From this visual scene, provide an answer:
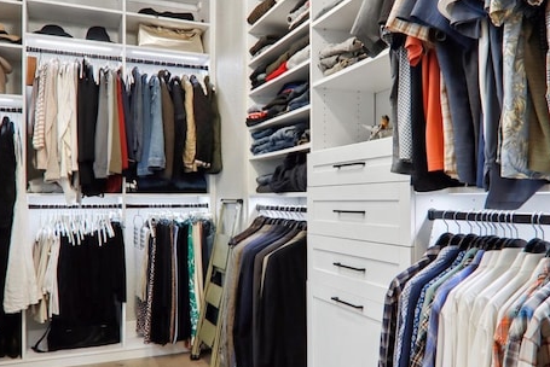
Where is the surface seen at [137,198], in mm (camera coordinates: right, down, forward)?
(-965, 107, 3617)

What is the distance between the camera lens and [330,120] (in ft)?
7.69

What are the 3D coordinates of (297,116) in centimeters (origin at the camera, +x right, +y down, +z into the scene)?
(12, -34, 263)

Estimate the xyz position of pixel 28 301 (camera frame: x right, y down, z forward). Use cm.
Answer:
(-144, 69, 302)

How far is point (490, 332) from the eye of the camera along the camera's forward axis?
1073 mm

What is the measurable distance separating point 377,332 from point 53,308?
2159 millimetres

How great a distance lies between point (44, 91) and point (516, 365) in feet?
9.81

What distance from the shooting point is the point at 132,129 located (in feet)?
10.8

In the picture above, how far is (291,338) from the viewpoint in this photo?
229 centimetres

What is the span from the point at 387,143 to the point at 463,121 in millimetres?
486

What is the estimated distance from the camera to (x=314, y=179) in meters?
2.19

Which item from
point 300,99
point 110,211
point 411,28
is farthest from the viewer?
point 110,211

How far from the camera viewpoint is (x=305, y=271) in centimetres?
234

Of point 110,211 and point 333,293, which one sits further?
point 110,211

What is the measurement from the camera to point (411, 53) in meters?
1.30

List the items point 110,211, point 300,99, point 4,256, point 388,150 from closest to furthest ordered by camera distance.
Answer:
point 388,150
point 300,99
point 4,256
point 110,211

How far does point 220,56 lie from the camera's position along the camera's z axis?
3637 millimetres

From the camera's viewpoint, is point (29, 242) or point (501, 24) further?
point (29, 242)

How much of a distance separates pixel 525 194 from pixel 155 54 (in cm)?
304

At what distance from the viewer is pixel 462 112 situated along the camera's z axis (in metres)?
1.22

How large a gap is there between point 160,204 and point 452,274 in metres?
2.72

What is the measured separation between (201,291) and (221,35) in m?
1.77

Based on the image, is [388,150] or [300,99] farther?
[300,99]
